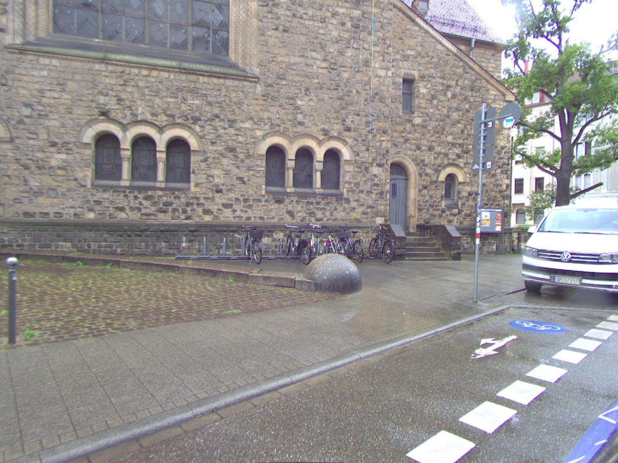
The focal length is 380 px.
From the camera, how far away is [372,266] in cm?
1132

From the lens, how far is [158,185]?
1202cm

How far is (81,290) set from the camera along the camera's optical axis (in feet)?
21.2

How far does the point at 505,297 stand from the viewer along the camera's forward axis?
7.69 meters

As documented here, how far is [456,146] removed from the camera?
16.3 m

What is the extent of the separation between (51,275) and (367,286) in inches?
255

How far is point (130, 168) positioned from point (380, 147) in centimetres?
862

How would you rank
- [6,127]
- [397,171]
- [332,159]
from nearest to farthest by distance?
[6,127] < [332,159] < [397,171]

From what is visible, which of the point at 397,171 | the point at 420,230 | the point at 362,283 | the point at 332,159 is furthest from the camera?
the point at 397,171

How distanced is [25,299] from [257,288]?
383cm

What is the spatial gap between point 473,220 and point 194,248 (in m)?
11.7

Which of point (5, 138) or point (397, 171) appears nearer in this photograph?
point (5, 138)

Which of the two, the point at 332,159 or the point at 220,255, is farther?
the point at 332,159

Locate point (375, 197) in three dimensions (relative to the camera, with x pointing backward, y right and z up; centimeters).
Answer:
(-1412, 244, 120)

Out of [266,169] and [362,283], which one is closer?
[362,283]

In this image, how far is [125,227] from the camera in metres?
11.6

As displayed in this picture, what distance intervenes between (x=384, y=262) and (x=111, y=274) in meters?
7.66

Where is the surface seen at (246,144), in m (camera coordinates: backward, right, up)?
(-12.70, -2.08, 2.79)

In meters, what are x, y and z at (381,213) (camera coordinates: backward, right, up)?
(-14.22, 2.70, 0.65)

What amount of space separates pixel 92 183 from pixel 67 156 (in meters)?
0.96

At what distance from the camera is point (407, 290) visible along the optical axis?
8.02m

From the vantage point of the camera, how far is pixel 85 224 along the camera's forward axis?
11281mm

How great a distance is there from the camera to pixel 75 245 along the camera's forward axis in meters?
11.2
